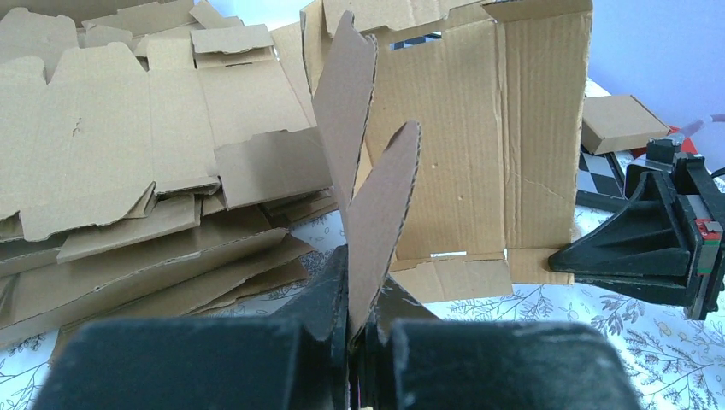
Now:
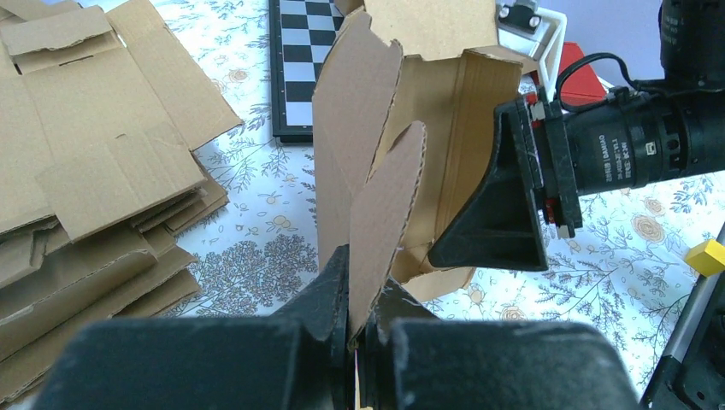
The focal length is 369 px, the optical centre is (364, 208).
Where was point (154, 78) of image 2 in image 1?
[299, 89]
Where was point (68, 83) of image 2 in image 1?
[231, 81]
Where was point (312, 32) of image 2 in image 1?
hidden
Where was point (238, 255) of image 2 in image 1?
hidden
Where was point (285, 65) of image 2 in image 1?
hidden
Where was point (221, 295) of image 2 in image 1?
hidden
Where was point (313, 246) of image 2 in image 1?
hidden
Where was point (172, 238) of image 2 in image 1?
[288, 228]
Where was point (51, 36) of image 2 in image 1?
[226, 42]
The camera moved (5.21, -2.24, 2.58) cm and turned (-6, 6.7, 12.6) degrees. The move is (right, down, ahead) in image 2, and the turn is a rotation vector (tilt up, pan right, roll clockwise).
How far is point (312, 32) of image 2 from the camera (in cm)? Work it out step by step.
Same point in image 1: hidden, so can't triangulate
Estimated depth ~ 48.4 cm
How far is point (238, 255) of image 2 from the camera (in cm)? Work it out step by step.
Same point in image 1: hidden, so can't triangulate
Estimated depth ~ 32.0 cm
